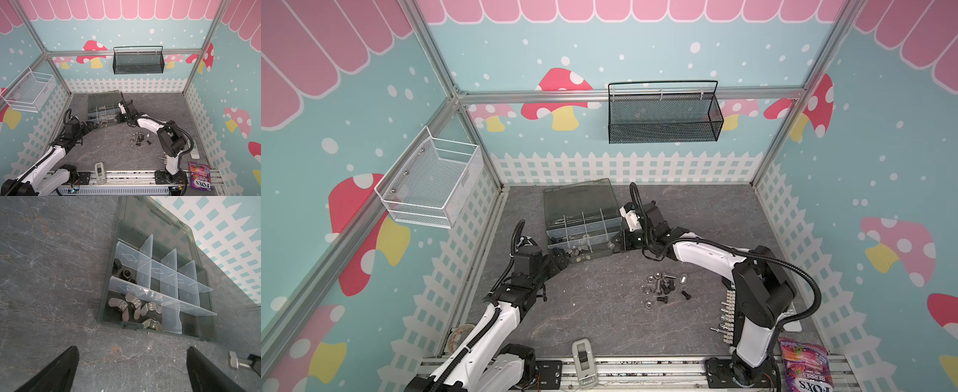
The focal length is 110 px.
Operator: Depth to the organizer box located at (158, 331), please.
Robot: 0.20m
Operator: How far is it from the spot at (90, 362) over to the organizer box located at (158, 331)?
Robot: 0.12m
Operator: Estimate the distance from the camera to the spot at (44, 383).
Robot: 0.07m
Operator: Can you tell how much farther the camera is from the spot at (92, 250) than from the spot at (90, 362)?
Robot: 0.05m
